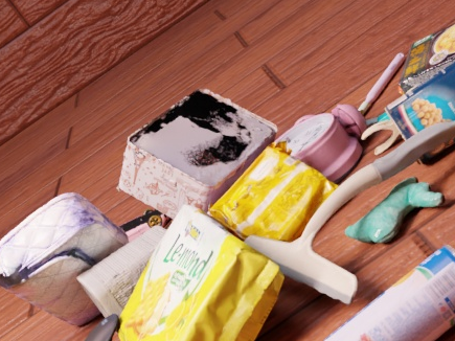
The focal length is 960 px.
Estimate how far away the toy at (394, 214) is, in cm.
94.5
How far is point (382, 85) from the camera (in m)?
1.30
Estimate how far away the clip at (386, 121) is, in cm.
111.8
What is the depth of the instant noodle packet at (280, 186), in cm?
106.5
